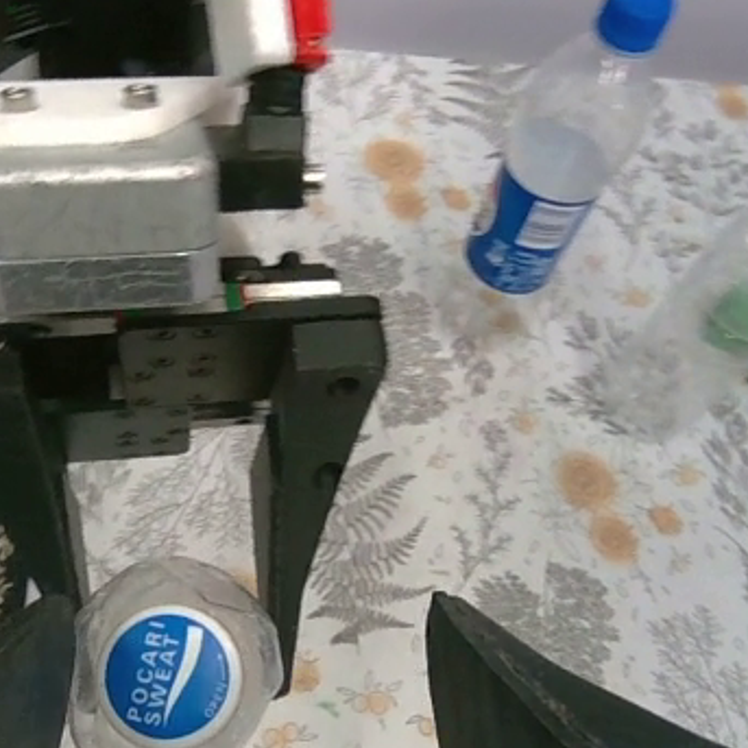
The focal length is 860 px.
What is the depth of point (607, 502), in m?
0.533
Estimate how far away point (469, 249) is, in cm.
50.9
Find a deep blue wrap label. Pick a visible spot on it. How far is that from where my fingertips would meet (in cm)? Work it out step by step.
Where the fingertips would meet: pixel (250, 615), depth ≈ 14.9 cm
Deep blue wrap label: pixel (522, 232), depth ≈ 46.8 cm
Ahead = object depth - fingertip depth = 46.8 - 14.9 = 31.9 cm
Right of the fingertips ≈ 14.6 cm
Down from the fingertips ≈ -16.8 cm
Distance = sqrt(ahead^2 + right^2 + down^2) = sqrt(31.9^2 + 14.6^2 + (-16.8)^2) = 38.9 cm
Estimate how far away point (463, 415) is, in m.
0.550
